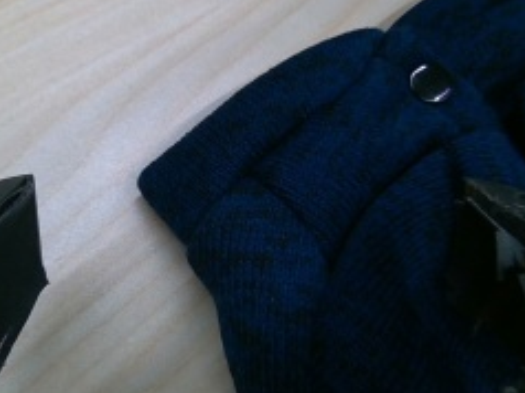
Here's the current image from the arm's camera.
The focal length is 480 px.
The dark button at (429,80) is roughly 1.1 centimetres across.
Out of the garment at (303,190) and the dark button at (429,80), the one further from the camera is the dark button.
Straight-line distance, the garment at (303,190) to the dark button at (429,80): 5.4 centimetres.
